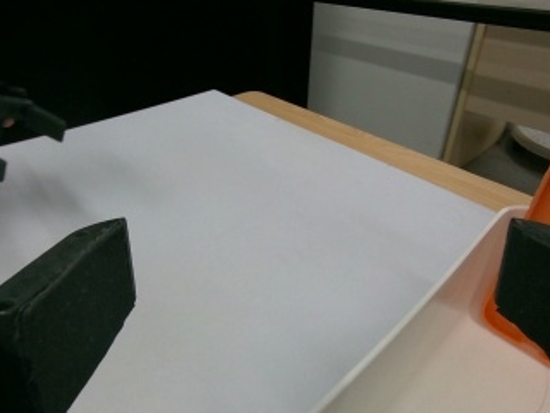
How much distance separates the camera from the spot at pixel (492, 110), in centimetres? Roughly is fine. 131 centimetres
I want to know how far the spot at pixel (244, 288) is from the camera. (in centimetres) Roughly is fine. 31 centimetres
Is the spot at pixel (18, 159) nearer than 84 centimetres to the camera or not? yes
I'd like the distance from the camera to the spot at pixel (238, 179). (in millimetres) 452 millimetres
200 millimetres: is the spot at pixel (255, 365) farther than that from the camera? yes
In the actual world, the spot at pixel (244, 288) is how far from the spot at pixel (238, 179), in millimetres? 173 millimetres
